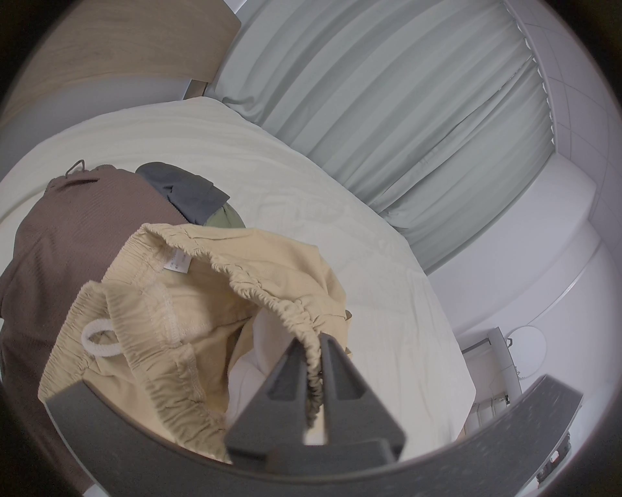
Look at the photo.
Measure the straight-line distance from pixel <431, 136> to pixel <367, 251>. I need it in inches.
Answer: The 3D distance between pixel <431, 136> and pixel <367, 251> comes to 42.3 inches.
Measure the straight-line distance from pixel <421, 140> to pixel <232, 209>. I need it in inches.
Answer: The 3D distance between pixel <421, 140> and pixel <232, 209> comes to 51.7 inches.
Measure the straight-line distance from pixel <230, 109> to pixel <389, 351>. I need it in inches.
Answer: The 3D distance between pixel <230, 109> and pixel <389, 351> comes to 48.4 inches.
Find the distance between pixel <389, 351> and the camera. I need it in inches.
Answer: From where the picture was taken, pixel <389, 351> is about 12.9 inches away.
